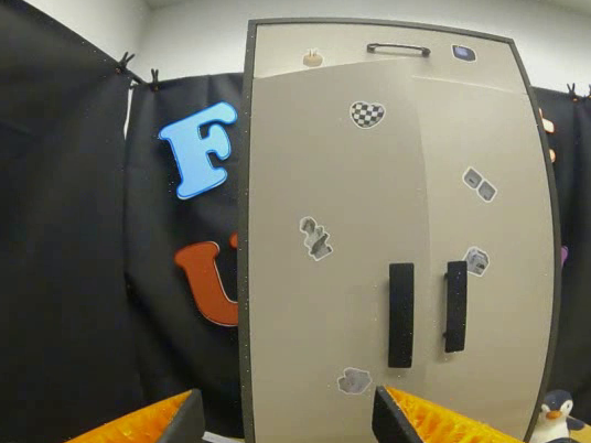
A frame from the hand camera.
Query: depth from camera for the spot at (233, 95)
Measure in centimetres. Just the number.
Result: 109.1
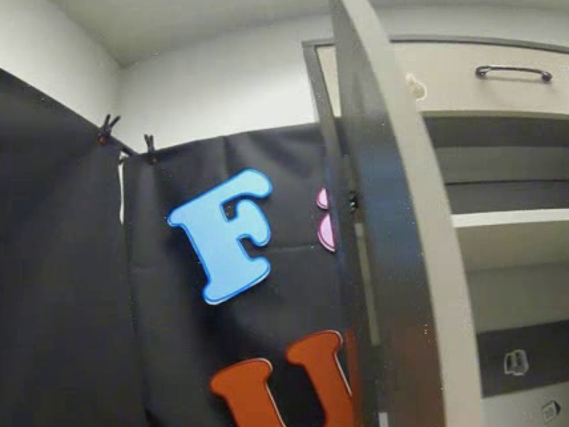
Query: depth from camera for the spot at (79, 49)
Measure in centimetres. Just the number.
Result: 139.8
